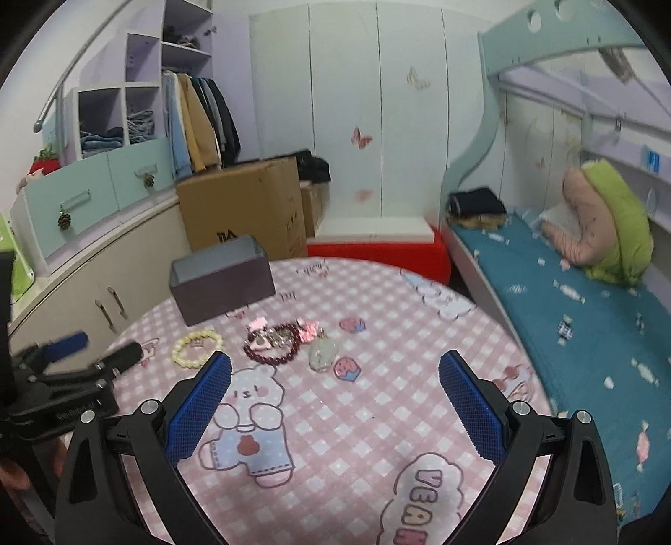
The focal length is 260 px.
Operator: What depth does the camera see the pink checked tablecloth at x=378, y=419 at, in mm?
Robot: 200 mm
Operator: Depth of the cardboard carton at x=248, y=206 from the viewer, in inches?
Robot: 34.6 in
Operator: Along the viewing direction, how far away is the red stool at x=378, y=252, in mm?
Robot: 1323 mm
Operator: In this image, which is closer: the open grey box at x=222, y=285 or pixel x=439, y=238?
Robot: the open grey box at x=222, y=285
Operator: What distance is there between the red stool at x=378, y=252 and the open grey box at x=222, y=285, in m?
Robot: 1.072 m
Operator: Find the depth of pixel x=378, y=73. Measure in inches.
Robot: 43.7 in
